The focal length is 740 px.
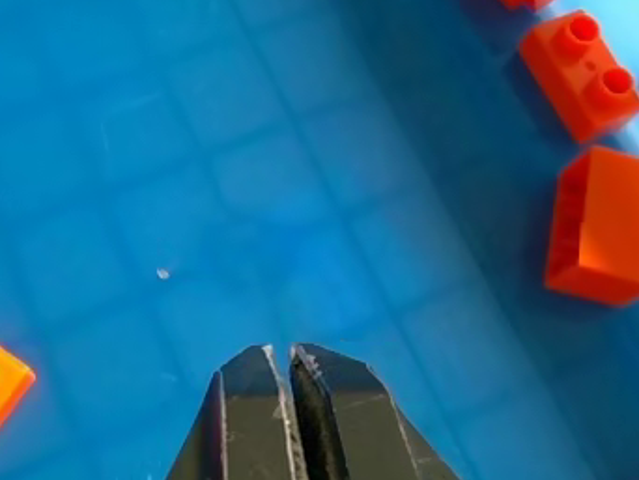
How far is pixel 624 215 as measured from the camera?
7.01 inches

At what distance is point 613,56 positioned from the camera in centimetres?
19.8

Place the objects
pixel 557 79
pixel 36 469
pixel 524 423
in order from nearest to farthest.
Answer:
1. pixel 36 469
2. pixel 524 423
3. pixel 557 79

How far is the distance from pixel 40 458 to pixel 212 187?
72mm

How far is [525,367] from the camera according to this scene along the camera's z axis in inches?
6.88

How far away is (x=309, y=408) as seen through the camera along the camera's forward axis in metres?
0.083

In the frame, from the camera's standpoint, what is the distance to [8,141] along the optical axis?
166mm

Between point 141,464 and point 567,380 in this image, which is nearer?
point 141,464

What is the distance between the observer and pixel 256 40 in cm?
18.9

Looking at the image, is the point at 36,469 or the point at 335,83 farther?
the point at 335,83

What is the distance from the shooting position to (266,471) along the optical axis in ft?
0.226

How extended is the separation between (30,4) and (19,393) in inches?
3.84

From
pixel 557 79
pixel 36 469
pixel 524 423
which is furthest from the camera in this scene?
pixel 557 79

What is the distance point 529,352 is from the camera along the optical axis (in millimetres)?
177

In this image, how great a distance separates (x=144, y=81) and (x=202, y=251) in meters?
0.046

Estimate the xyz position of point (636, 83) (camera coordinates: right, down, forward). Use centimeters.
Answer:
(8.1, -4.0, 20.7)

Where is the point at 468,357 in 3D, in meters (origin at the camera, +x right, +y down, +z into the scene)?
(0.034, 0.027, 0.173)

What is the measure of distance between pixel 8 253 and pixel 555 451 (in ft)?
0.422

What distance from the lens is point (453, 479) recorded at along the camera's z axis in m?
0.073

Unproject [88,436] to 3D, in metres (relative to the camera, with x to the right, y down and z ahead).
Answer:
(-0.048, 0.041, 0.146)

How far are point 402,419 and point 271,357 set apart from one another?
0.019 meters

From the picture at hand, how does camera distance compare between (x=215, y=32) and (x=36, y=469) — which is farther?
(x=215, y=32)

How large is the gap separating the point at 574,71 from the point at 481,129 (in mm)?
26
